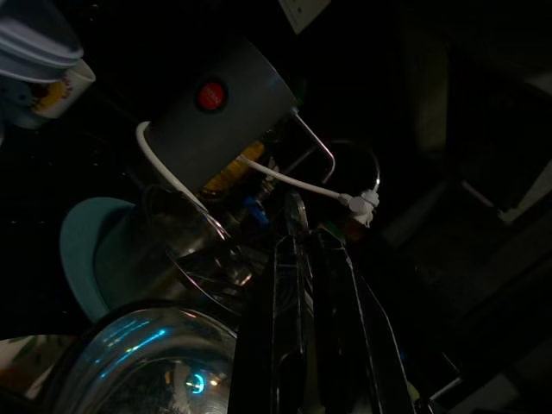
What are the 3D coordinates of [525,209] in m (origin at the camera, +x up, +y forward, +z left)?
(-0.022, 0.879, -0.634)

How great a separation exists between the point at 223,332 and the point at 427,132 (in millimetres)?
825

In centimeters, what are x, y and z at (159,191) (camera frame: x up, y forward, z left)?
(0.8, 31.7, 10.5)

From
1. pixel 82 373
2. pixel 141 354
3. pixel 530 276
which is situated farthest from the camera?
pixel 530 276

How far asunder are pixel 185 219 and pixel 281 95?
0.707 feet

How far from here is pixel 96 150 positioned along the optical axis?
1.442 ft

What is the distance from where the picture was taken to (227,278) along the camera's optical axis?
1.172 ft

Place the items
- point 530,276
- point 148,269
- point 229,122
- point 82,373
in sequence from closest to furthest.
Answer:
point 82,373 → point 148,269 → point 229,122 → point 530,276

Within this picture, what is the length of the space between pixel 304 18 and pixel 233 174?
0.28 m

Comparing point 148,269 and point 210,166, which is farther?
point 210,166

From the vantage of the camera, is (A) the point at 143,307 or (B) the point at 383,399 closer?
(B) the point at 383,399

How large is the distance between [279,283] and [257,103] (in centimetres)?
40.5

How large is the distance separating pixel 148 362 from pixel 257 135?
368mm

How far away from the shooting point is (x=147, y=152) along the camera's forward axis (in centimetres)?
44.2

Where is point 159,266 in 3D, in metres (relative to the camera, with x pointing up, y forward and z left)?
(-0.048, 0.254, 0.085)

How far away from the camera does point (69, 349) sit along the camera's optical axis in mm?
137

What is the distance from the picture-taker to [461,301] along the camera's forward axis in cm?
102.9

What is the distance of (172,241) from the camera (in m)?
0.34

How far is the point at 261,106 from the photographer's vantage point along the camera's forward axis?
46.2cm

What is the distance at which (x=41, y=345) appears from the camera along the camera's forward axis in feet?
0.65

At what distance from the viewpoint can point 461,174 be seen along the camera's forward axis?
38.41 inches

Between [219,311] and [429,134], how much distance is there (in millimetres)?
807

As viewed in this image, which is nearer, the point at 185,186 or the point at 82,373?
the point at 82,373
